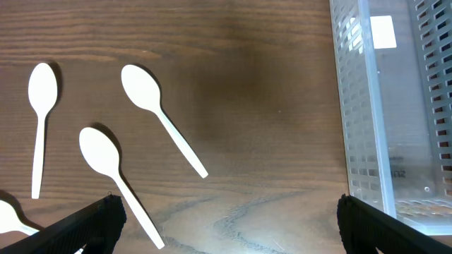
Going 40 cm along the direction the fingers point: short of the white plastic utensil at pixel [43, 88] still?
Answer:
No.
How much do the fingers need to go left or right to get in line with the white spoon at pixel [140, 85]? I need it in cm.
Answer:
left 11.3
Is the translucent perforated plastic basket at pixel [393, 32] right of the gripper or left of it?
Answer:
right
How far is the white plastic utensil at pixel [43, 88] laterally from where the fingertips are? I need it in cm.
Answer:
left 24.0
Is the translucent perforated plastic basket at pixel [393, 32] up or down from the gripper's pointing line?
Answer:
up
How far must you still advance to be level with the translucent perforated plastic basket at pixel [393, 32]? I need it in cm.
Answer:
25.1
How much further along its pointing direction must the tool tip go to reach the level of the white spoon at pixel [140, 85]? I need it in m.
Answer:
0.217
